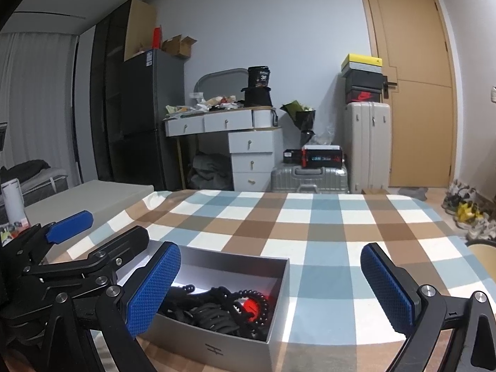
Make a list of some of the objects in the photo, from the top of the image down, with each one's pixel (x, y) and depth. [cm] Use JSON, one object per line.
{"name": "cardboard box", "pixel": [176, 46], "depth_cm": 173.9}
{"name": "yellow shoe box", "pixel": [368, 60], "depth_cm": 125.6}
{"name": "black bucket", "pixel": [259, 76], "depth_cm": 144.3}
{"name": "black shoe box", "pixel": [356, 78], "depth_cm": 132.1}
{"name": "cardboard box", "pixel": [354, 94], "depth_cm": 136.5}
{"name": "black bucket", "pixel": [254, 96], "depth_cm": 151.2}
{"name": "white drawer cabinet", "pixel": [241, 119], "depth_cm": 149.6}
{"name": "white drawer cabinet", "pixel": [194, 124], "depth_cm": 159.1}
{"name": "white suitcase", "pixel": [368, 131], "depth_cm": 129.3}
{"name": "white drawer cabinet", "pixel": [271, 141], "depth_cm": 151.9}
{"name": "dark gray refrigerator", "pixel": [141, 152], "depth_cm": 177.5}
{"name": "white drawer cabinet", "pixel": [261, 162], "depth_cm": 157.8}
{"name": "silver suitcase", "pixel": [288, 178], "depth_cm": 130.5}
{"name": "white drawer cabinet", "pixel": [257, 182], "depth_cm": 162.8}

